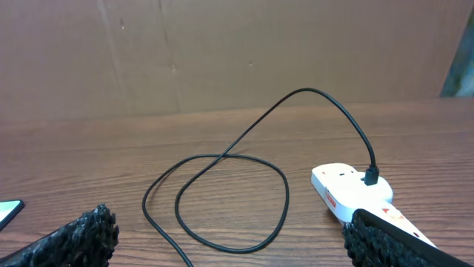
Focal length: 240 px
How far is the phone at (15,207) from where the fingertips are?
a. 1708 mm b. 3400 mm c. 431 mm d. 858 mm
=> c.
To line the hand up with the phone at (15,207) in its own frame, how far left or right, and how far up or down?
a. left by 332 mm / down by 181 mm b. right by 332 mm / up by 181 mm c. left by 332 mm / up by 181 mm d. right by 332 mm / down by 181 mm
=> a.
